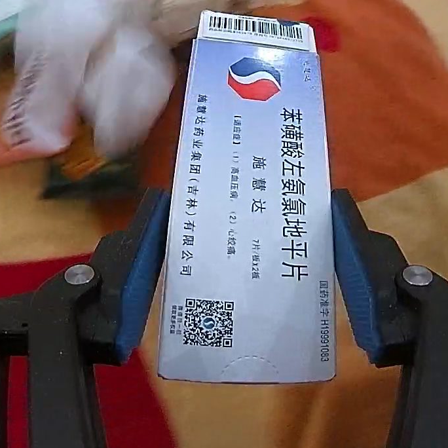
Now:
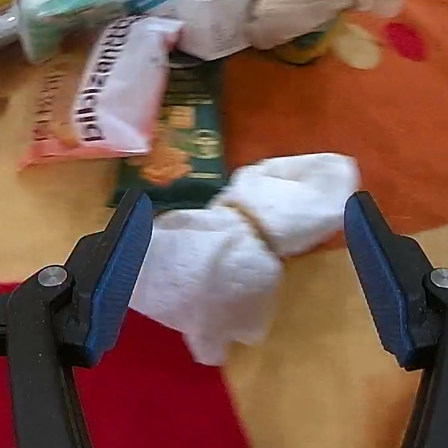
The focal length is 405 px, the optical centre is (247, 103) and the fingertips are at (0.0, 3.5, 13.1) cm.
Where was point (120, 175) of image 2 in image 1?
[48, 173]
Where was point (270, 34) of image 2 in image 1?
[174, 27]
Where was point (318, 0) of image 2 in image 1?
out of view
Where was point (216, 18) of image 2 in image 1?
[124, 27]
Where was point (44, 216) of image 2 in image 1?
out of view
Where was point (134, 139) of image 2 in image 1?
[54, 139]
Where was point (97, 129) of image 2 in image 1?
[21, 134]
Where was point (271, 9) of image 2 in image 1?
[171, 6]
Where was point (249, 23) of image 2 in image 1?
[156, 21]
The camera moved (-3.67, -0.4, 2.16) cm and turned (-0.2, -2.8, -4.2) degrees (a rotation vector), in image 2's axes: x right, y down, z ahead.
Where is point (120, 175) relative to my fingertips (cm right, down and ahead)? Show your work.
Match in image 1: (48, 173)
Lens distortion: too large to triangulate
Depth by eye ≈ 16.1 cm
Right of the camera ≈ -5.3 cm
Down from the camera ≈ 3.0 cm
From the fingertips = (right, down, depth) - fingertips = (-5.3, 3.0, 16.1) - (0.0, 3.5, 13.1) = (-5.3, -0.5, 3.0) cm
Is that point where the fingertips would close? no
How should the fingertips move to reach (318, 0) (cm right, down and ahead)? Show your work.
Match in image 1: out of view, so can't triangulate
Depth by eye ≈ 17.6 cm
Right of the camera ≈ 3.2 cm
Down from the camera ≈ -4.6 cm
From the fingertips = (right, down, depth) - fingertips = (3.2, -4.6, 17.6) - (0.0, 3.5, 13.1) = (3.2, -8.1, 4.5) cm
Is that point where the fingertips would close? no
